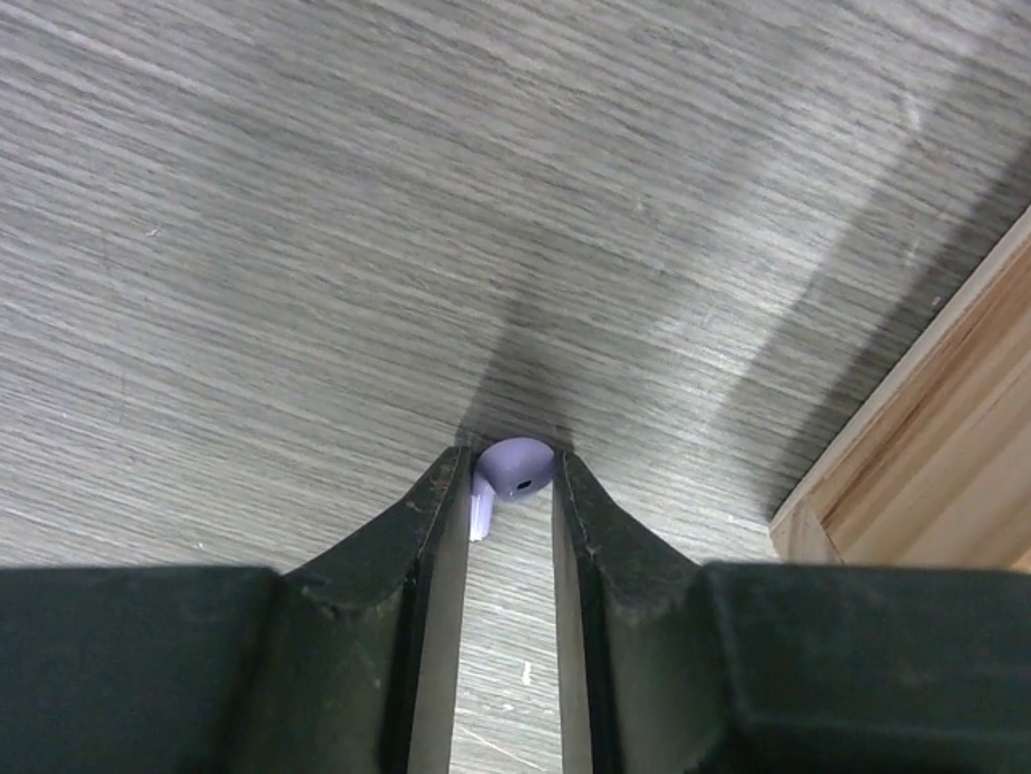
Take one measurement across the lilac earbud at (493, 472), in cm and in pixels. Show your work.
Actual size ≈ 1.3 cm
Edge pixels: (480, 456), (515, 498)
Size in pixels = √((515 − 480)² + (498 − 456)²) = 55 px
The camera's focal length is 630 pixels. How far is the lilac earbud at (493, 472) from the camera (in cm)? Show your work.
Distance from the camera = focal length × actual size ÷ size in pixels = 630 × 1.3 ÷ 55 = 14.9 cm
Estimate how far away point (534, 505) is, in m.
0.154
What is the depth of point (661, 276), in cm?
12.4
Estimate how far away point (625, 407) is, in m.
0.139
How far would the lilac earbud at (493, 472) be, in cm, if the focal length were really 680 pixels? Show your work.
Distance from the camera = focal length × actual size ÷ size in pixels = 680 × 1.3 ÷ 55 = 16.1 cm
